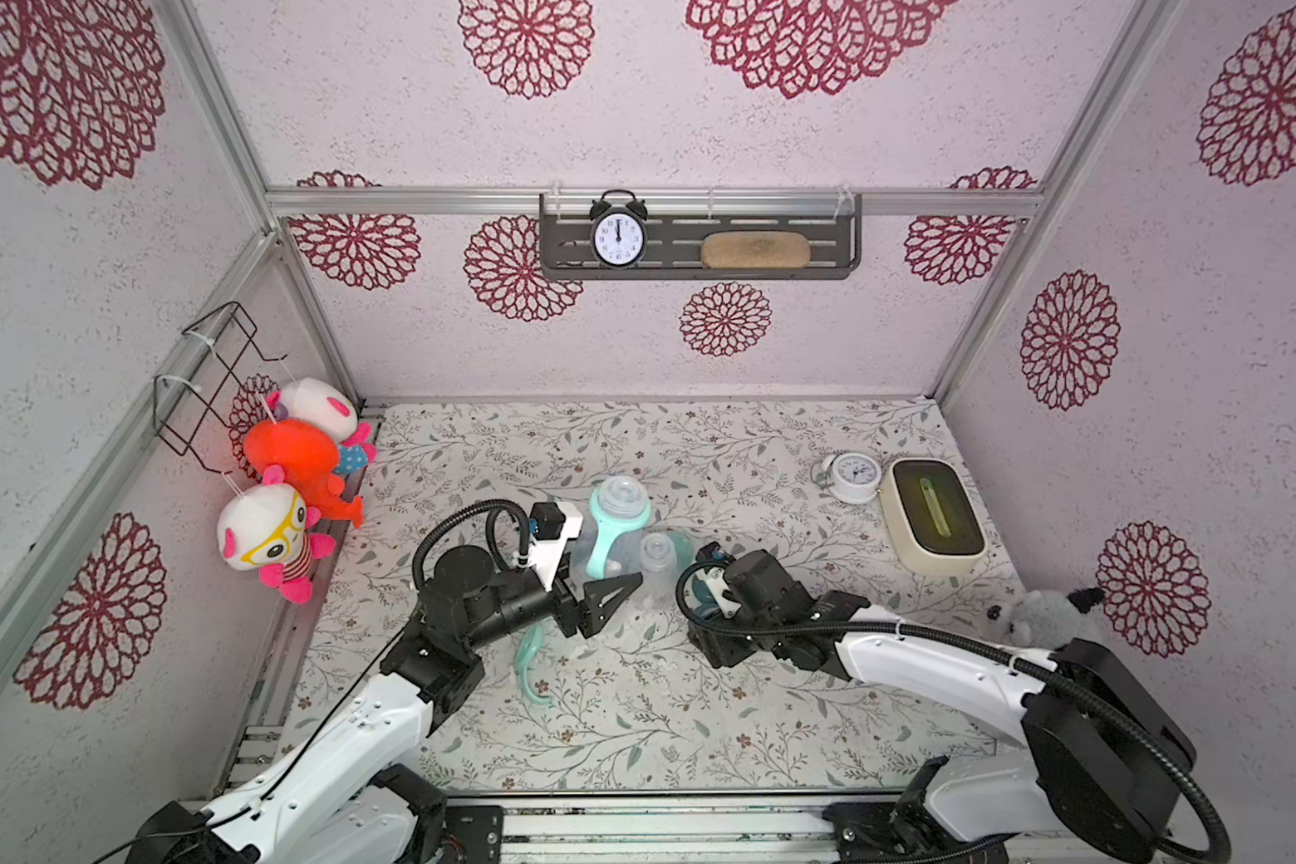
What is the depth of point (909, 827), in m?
0.669
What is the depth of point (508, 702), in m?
0.867
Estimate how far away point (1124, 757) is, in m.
0.432
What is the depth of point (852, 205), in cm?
93.1
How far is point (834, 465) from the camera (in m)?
1.084
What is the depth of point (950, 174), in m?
0.935
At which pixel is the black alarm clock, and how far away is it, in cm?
(618, 237), 91.7 cm
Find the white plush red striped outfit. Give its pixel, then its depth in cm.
(268, 523), 82.2 cm
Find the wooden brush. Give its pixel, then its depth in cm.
(719, 250), 92.2 cm
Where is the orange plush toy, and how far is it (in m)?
(306, 455), 0.927 m
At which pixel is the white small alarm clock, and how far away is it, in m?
(856, 476), 1.070 m
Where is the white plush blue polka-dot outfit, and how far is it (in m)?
(315, 402), 0.955 m
